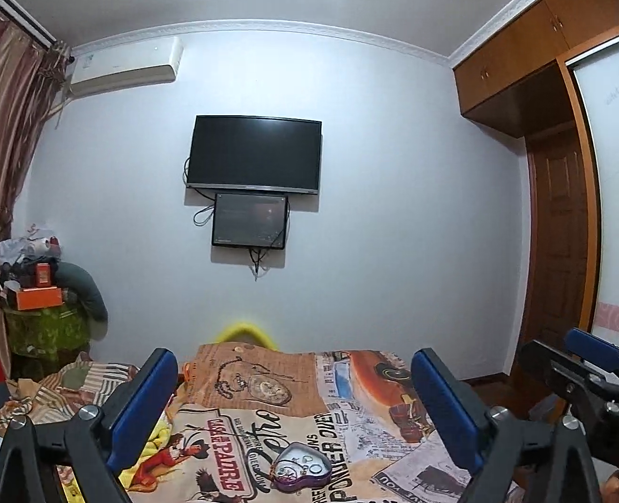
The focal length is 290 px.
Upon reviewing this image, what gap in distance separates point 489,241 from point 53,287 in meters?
2.769

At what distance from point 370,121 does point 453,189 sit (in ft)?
2.346

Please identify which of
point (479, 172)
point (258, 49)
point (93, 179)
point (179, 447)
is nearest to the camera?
point (179, 447)

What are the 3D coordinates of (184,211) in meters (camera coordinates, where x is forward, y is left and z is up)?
(1.539, 0.709, 0.234)

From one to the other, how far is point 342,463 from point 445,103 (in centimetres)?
223.0

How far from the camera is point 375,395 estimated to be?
0.812 m

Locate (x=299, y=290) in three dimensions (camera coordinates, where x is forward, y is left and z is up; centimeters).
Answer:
(164.6, 5.6, -22.0)

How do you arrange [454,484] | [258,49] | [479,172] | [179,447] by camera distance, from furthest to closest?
[479,172], [258,49], [179,447], [454,484]

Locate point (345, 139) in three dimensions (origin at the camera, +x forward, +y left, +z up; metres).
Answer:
(1.672, -0.225, 0.686)

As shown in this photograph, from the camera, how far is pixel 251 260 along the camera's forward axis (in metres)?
1.602

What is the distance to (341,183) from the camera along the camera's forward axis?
167.1 centimetres

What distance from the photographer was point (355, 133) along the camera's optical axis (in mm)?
1681

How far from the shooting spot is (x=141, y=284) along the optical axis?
4.923 feet

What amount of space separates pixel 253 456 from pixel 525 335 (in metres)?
2.241

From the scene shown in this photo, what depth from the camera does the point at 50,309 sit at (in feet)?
3.387

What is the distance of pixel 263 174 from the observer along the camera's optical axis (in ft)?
5.018

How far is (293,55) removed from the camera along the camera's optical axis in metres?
1.616

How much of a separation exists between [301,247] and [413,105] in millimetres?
1264

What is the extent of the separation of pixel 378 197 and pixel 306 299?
74.6 centimetres

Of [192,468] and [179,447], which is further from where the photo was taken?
[179,447]

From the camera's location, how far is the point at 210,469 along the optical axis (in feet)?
1.222

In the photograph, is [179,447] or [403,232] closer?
[179,447]

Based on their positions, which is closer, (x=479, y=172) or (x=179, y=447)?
(x=179, y=447)
